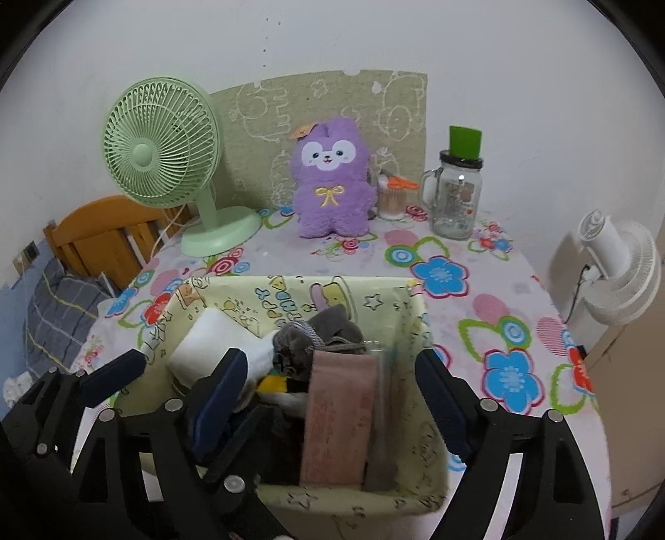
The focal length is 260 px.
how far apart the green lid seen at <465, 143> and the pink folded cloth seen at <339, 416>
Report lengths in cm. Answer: Straight line: 38 centimeters.
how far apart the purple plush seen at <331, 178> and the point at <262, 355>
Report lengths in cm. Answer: Straight line: 30 centimeters.
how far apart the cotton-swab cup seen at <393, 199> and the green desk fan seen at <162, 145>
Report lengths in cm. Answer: Straight line: 38 centimeters.
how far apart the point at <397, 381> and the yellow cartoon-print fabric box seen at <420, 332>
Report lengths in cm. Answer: Straight line: 5 centimeters.
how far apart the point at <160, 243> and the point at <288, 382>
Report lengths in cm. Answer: Straight line: 68 centimeters.
